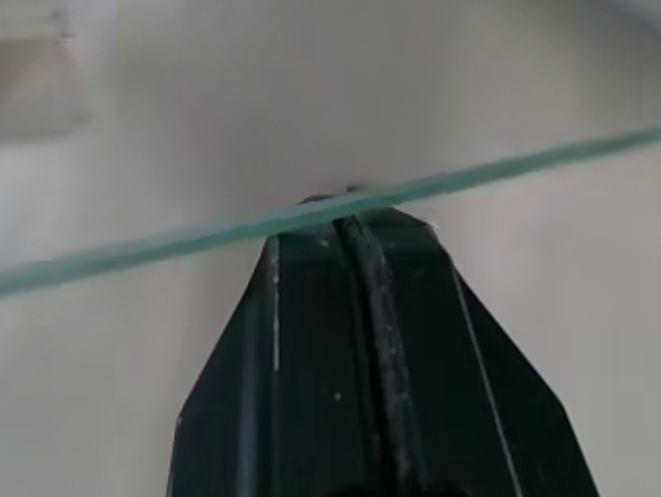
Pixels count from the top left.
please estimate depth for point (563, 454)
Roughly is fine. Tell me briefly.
Its depth is about 6 centimeters.
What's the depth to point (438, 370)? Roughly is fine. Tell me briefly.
About 7 centimeters.
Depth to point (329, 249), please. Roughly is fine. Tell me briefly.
8 centimeters.
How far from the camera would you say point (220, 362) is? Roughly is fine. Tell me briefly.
7 centimeters.
